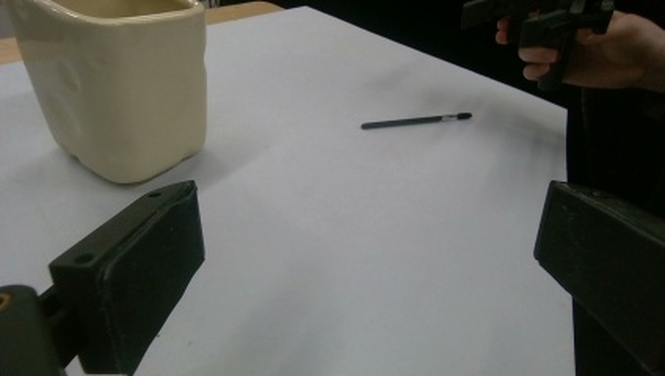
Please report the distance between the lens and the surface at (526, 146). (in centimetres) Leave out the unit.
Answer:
41.2
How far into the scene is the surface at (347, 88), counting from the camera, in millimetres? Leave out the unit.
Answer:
423
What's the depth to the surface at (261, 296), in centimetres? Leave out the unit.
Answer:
19.1
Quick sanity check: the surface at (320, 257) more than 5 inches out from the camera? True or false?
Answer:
True.
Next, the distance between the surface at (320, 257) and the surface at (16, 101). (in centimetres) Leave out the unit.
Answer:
27.5
